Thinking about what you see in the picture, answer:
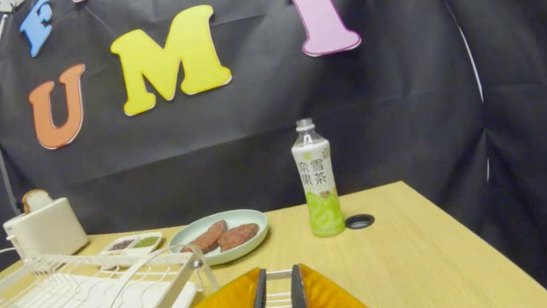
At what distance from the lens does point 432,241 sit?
29.5 centimetres

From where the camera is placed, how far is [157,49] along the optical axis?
670 millimetres

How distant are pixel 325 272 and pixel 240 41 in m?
0.654

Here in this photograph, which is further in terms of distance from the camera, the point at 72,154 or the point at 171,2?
the point at 72,154

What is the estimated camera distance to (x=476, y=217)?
0.675 metres

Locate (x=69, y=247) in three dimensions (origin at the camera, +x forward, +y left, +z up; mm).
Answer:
(491, 535, -269)

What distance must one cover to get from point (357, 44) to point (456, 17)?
0.368m

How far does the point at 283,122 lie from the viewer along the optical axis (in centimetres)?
68.3

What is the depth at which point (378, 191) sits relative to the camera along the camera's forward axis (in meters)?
0.543

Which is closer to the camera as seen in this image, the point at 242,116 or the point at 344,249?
the point at 344,249

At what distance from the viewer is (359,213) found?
46.1cm

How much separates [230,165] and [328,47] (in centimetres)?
44.8

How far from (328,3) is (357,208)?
0.628 meters

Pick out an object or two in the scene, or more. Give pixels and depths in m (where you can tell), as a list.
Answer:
- white dish rack [92, 294]: 0.297 m
- toaster [46, 227]
- bottle [318, 179]: 0.389 m

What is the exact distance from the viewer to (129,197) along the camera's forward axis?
725 millimetres

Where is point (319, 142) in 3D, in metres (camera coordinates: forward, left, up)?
(0.385, -0.067, 0.019)

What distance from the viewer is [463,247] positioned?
0.831 feet

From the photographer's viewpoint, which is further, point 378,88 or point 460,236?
point 378,88
